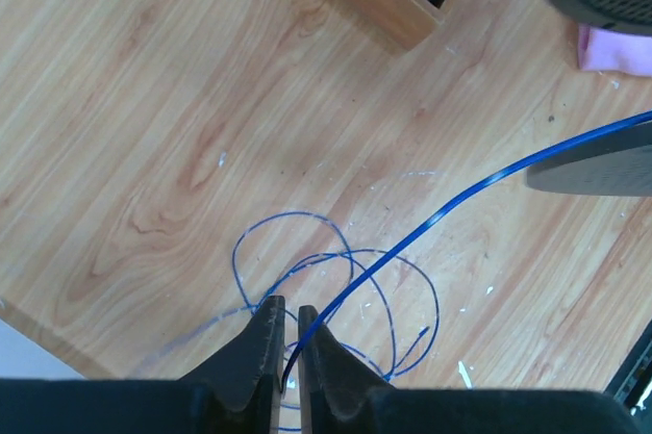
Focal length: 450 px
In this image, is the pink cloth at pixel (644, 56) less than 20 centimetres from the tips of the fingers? No
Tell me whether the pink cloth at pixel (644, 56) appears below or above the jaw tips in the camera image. Above
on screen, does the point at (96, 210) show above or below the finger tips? Above
